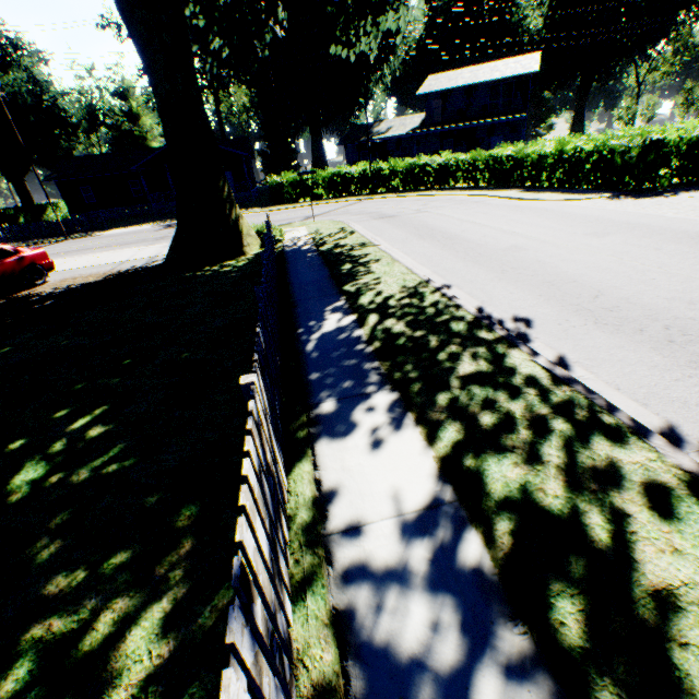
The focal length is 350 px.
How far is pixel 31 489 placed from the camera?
3.80m

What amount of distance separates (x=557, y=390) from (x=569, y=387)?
164 millimetres

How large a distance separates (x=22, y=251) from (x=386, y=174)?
24.6 m

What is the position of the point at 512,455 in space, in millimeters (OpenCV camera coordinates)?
(1549, 1010, 3316)

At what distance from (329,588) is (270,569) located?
2.32ft

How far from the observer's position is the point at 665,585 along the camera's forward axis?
88.7 inches

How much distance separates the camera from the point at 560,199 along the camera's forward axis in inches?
623

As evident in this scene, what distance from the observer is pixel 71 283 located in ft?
41.4

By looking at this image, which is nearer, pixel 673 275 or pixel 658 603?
pixel 658 603

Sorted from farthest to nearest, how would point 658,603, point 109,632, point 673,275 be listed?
point 673,275 → point 109,632 → point 658,603

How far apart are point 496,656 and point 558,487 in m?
1.44

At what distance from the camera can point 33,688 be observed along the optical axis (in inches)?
88.4

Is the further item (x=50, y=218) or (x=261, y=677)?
(x=50, y=218)

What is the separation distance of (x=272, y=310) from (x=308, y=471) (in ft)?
10.5

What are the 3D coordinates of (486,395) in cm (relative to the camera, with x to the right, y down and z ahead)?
(163, 55, 415)

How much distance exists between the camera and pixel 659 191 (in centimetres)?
1527

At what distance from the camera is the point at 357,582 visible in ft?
8.16

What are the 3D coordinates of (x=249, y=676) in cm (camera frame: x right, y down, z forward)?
(-39, 127, 136)

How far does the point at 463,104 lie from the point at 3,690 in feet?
152

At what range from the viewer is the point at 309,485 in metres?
3.28

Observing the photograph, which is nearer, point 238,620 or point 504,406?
point 238,620

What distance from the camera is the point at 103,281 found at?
40.5 feet

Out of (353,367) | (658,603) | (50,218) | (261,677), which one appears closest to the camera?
(261,677)
